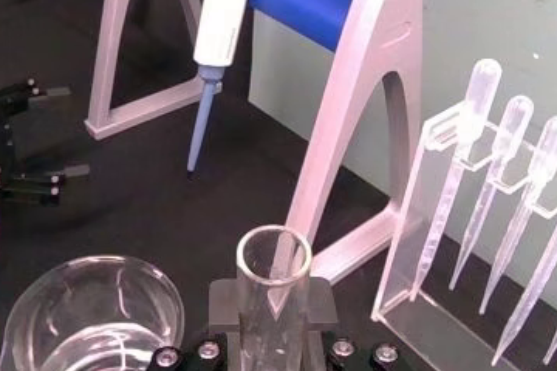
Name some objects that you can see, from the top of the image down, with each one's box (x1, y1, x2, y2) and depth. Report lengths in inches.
white blue micropipette: [410, 59, 501, 300]; 13.3 in
white blue micropipette: [449, 96, 534, 289]; 13.1 in

